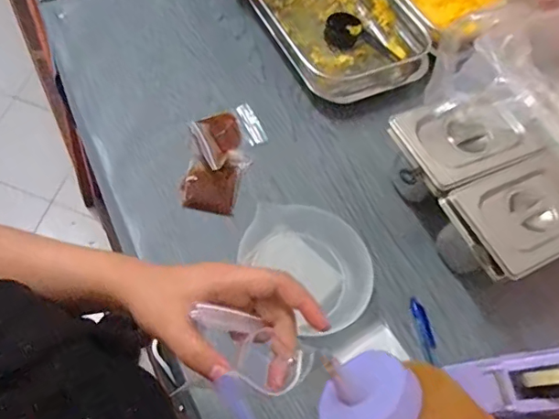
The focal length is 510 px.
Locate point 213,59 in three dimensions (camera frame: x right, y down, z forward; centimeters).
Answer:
(-10.6, -23.8, 79.5)

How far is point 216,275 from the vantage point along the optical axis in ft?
1.108

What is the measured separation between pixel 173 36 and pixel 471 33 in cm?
43.2

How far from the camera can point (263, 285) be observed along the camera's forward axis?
1.096ft

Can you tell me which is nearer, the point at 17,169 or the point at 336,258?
the point at 336,258

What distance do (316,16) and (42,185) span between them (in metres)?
1.107

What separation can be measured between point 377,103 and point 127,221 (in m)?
0.416

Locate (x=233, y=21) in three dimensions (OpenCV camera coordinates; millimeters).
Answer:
(-79, -315, 840)

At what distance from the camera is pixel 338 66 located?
81.1 centimetres

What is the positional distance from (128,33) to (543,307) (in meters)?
0.713

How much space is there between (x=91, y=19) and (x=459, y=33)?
551mm

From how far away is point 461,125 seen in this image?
68.3 cm

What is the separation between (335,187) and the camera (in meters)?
0.739

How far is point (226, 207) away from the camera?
68.2 centimetres

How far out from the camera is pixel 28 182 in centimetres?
153.8

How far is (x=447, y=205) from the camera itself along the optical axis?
0.627 metres

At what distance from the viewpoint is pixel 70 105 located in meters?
0.726

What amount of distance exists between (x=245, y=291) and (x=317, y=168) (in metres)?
0.428

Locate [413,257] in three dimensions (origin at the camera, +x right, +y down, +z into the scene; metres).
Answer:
(0.171, 0.062, 0.712)

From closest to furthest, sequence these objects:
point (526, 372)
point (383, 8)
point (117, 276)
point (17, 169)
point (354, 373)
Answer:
point (354, 373) < point (117, 276) < point (526, 372) < point (383, 8) < point (17, 169)

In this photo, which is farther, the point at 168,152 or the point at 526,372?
the point at 168,152

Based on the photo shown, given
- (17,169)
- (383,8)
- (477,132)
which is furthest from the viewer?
(17,169)

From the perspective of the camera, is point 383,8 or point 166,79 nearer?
point 166,79
